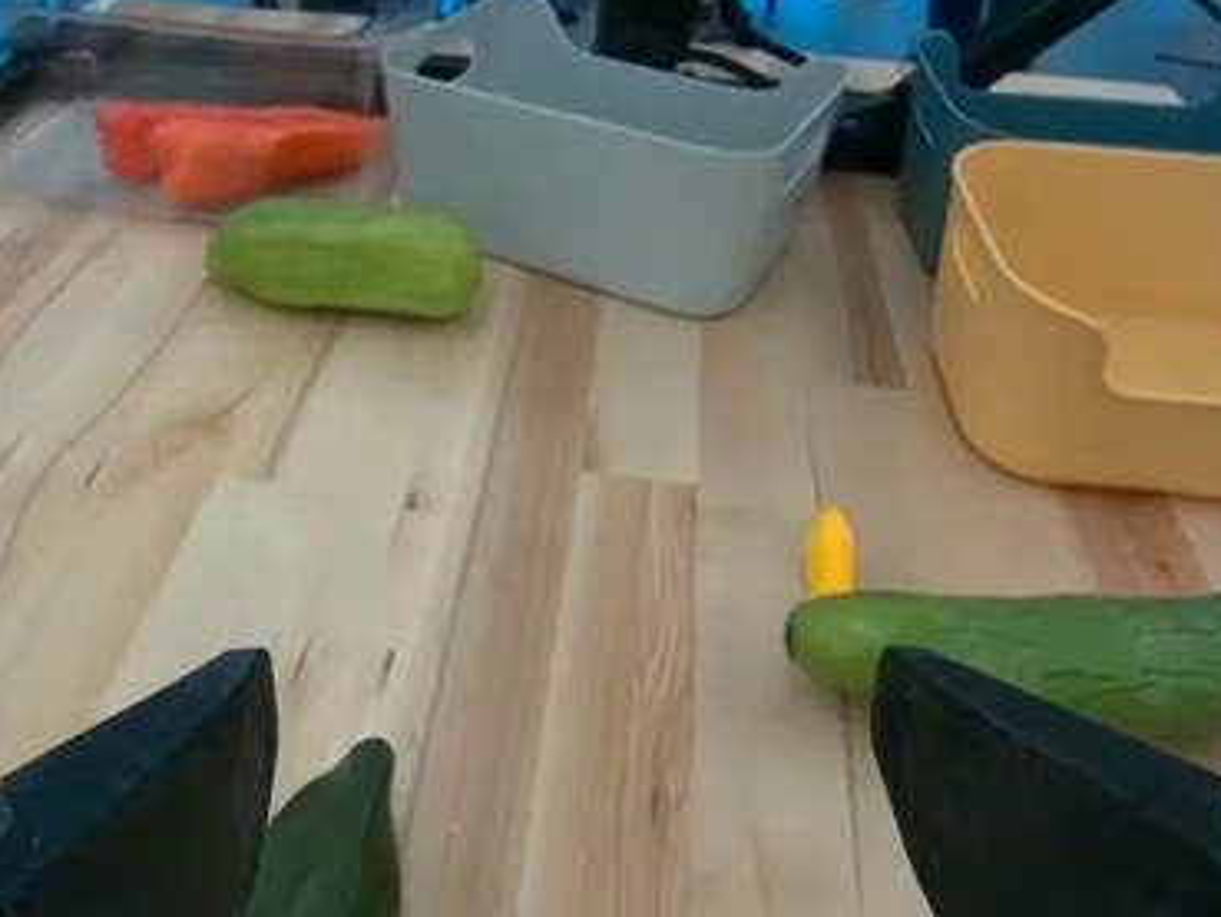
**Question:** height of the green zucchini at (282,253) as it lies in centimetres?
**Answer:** 4.0 cm

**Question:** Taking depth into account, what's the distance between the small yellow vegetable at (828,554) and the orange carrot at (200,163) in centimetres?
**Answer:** 35.7 cm

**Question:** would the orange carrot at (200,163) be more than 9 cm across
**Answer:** no

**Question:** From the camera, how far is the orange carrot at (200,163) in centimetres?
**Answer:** 52.5 cm

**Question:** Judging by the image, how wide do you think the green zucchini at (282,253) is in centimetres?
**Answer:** 4.6 cm

